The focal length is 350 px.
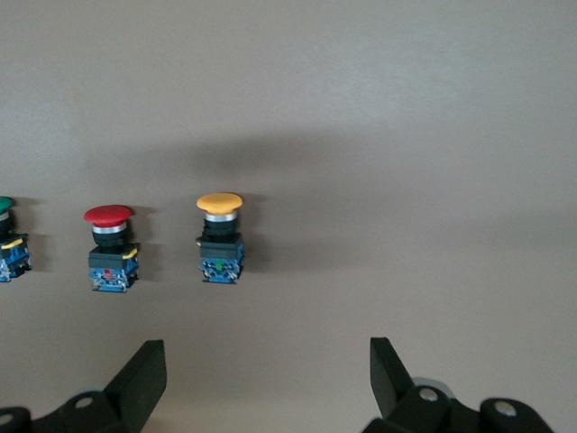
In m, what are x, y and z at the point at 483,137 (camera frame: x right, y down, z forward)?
(0.162, -0.067, 0.290)

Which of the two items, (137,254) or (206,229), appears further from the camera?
(137,254)

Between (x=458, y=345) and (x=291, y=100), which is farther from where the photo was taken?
(x=458, y=345)

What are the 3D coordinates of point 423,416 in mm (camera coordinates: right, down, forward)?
(36, 54, 94)

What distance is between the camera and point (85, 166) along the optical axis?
1.064 feet

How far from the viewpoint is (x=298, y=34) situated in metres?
0.28

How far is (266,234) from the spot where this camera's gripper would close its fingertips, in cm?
17.2

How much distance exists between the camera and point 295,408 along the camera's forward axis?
383mm

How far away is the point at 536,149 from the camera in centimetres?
28.9

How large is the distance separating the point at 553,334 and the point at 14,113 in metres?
0.55

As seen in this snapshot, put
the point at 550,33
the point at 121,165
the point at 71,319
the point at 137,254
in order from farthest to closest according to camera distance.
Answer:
the point at 71,319
the point at 137,254
the point at 121,165
the point at 550,33

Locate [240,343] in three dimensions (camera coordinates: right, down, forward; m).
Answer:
(-0.053, 0.131, 0.365)

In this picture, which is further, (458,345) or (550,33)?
(458,345)

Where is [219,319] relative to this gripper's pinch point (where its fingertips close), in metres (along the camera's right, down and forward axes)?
(-0.062, 0.045, 0.195)

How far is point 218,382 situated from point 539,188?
36.8cm

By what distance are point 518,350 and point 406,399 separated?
316 millimetres

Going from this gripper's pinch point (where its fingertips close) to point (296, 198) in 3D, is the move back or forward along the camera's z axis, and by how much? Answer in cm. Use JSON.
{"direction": "forward", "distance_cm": 15.4}

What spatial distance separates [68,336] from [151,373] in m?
0.32

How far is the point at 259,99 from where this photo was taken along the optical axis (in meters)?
0.30

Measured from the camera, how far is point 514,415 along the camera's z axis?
92 millimetres

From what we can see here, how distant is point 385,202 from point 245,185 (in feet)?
0.42

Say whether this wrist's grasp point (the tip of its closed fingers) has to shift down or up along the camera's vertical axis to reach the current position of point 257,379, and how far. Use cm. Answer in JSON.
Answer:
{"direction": "down", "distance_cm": 11.5}

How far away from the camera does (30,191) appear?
33.5 cm

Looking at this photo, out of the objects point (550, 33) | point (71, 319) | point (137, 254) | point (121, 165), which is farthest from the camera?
point (71, 319)

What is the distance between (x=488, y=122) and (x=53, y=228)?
1.358ft

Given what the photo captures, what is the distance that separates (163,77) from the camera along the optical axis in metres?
0.30

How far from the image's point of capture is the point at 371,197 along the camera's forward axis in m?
0.31
